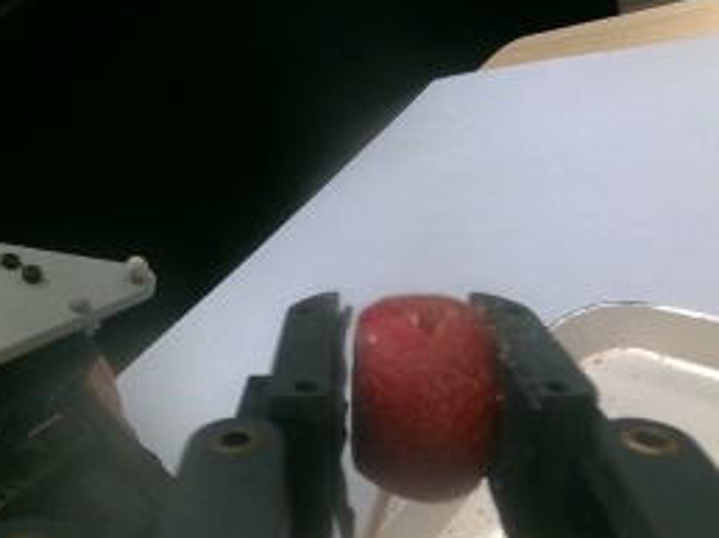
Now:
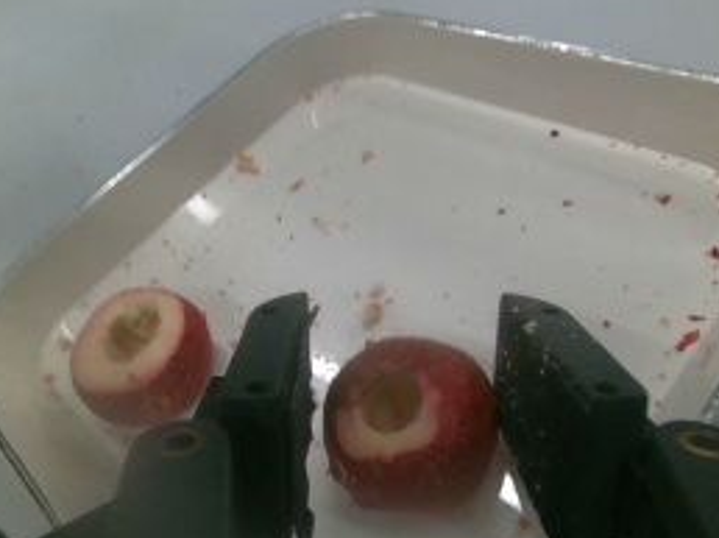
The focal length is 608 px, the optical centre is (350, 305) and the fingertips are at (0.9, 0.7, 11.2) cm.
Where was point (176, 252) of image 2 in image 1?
[492, 521]
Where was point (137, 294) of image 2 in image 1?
out of view
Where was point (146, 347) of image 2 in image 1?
out of view
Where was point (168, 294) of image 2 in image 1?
out of view
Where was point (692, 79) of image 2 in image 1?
out of view
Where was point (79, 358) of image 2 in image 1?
out of view
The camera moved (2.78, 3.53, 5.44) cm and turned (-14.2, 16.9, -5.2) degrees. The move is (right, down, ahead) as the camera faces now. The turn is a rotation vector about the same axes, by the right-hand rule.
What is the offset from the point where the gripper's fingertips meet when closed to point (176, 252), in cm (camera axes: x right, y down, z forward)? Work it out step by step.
Match in image 1: (492, 521)
Lens distortion: small
Without the rotation = (492, 521) rotated by (14.2, -16.9, 5.2) degrees = (295, 362)
Parallax in x = 295 − 176 = 119 px
Pixels from centre = 295 − 350 = -55 px
Depth = (focal length × move right − pixels from centre × move ahead) ÷ parallax = (608 × 2.78 − (-55) × 5.44) ÷ 119 = (1690.24 − (-299.2)) ÷ 119 = 1989.44 ÷ 119 = 16.7 cm
Right of the camera = (x − centre x) × depth ÷ focal length = (176 − 350) × 16.7 ÷ 608 = -4.8 cm
Down from the camera = (y − centre y) × depth ÷ focal length = (252 − 305) × 16.7 ÷ 608 = -1.5 cm
From the fingertips = (right, down, depth) − fingertips = (-4.8, -1.5, 16.7) − (0.9, 0.7, 11.2) = (-5.7, -2.2, 5.5) cm
If I closed now, would that point be between the fingertips? no
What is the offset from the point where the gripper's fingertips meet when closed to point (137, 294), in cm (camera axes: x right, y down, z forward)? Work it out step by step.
Match in image 1: out of view, so can't triangulate
Estimated depth ≈ 13.6 cm
Right of the camera = (x − centre x) × depth ÷ focal length = (137 − 350) × 13.6 ÷ 608 = -4.8 cm
Down from the camera = (y − centre y) × depth ÷ focal length = (294 − 305) × 13.6 ÷ 608 = -0.2 cm
From the fingertips = (right, down, depth) − fingertips = (-4.8, -0.2, 13.6) − (0.9, 0.7, 11.2) = (-5.7, -0.9, 2.4) cm
If I closed now, would that point be between the fingertips? no
